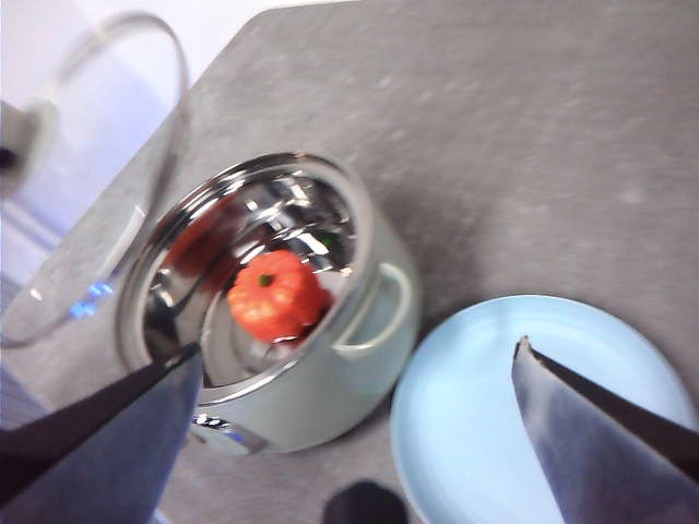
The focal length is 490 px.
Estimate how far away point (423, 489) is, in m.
0.36
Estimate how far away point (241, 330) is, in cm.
46.3
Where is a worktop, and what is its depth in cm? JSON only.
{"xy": [524, 153], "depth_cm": 50.5}
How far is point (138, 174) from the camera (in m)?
0.81
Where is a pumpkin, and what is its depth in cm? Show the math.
Position in the image: (275, 296)
Edge pixels: (244, 330), (309, 265)
Size in the image = √((309 - 244)² + (330 - 265)²) = 92 px
Real size ≈ 7.6 cm
Distance from the camera = focal length · real size / size in the image = 490 · 7.6 / 92 = 40.5 cm
